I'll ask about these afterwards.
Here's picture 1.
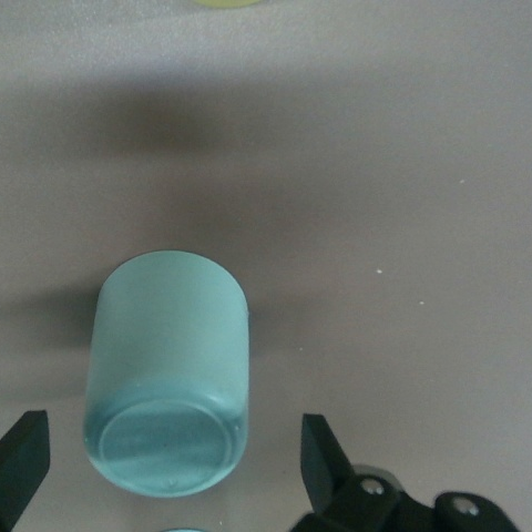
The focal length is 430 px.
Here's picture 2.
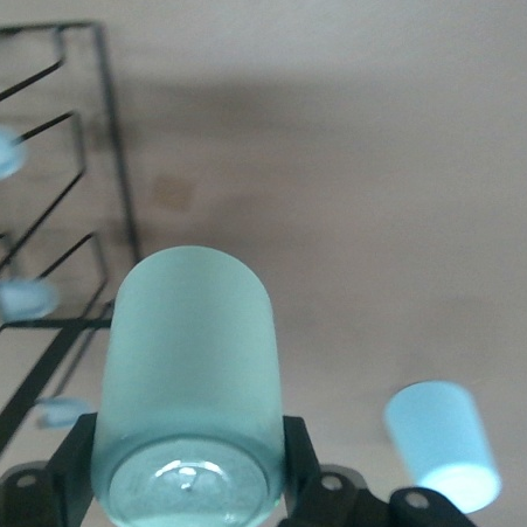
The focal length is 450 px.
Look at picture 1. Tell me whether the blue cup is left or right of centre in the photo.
left
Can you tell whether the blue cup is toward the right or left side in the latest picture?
right
